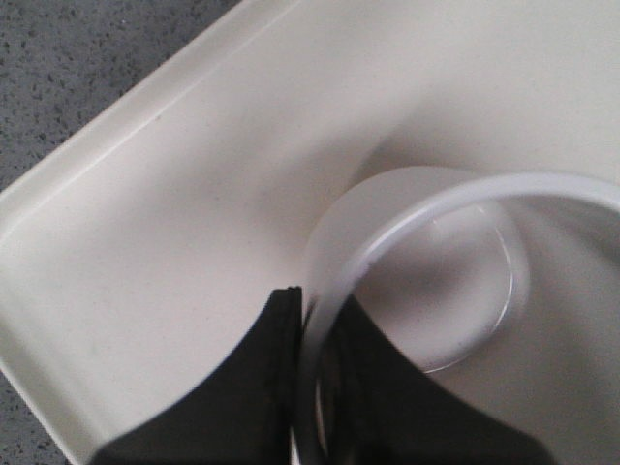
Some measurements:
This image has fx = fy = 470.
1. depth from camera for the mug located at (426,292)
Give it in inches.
Depth: 7.1 in.
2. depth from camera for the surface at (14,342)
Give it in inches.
Depth: 7.5 in.
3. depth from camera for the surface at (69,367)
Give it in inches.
Depth: 7.6 in.
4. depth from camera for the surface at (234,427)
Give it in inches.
Depth: 2.4 in.
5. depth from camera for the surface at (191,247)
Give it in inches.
Depth: 7.5 in.
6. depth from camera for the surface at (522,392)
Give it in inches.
Depth: 6.4 in.
